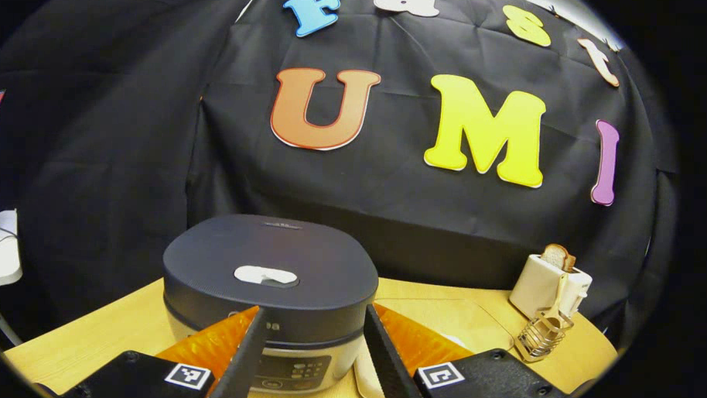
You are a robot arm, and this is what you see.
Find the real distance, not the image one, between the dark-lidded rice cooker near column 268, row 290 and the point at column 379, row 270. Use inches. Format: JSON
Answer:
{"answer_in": 21.5}
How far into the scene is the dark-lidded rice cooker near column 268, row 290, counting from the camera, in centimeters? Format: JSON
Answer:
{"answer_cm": 15.5}
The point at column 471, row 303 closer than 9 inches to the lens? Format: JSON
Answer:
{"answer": false}
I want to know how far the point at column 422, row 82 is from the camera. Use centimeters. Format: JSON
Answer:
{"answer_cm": 57.6}
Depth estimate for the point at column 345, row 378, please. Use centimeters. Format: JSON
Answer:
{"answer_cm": 22.8}
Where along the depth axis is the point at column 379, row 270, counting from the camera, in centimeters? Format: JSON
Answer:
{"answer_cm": 66.0}
